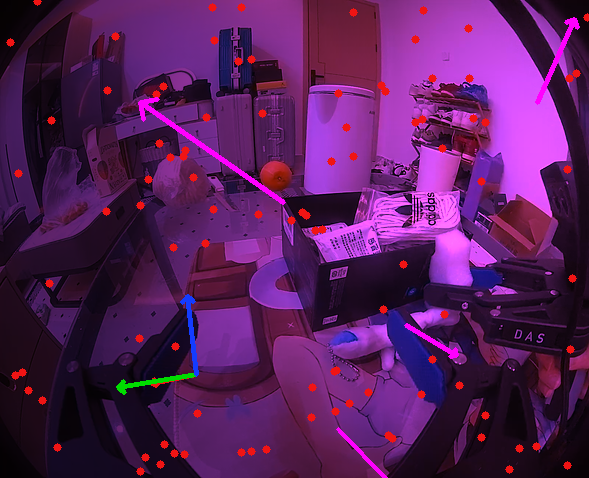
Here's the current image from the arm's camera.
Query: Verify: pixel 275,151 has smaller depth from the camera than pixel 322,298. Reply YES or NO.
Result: NO
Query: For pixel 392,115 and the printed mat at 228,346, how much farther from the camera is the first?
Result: 1871 millimeters
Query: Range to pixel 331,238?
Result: 208 millimeters
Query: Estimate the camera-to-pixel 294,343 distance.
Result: 174 millimeters
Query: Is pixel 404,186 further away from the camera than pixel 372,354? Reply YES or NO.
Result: YES
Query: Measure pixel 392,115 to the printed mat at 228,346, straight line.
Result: 2674 millimeters
